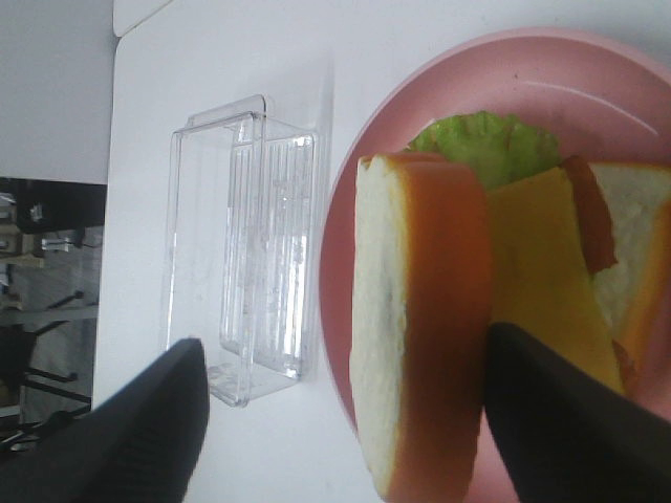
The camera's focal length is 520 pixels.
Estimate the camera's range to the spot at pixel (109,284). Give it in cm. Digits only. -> 68.7
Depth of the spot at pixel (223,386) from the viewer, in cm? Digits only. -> 35.1
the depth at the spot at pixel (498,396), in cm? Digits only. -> 10.9
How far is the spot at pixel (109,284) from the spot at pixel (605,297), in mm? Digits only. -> 638
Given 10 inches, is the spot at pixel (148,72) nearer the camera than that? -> no
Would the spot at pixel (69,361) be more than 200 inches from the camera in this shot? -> no
